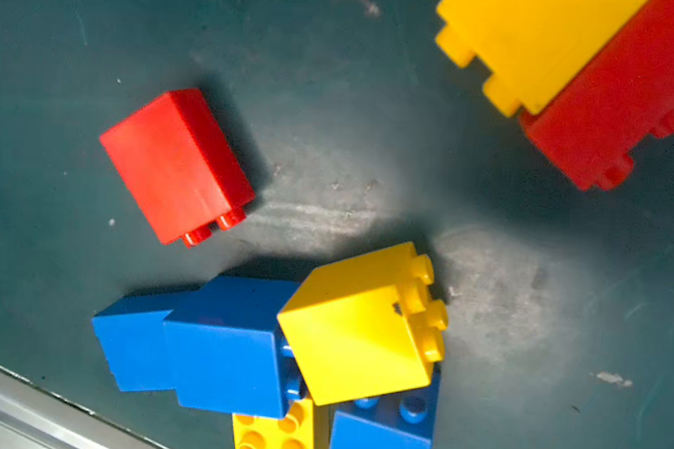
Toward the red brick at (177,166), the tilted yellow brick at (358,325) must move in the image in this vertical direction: up.
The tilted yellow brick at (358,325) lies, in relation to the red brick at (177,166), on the right side of it in the image.
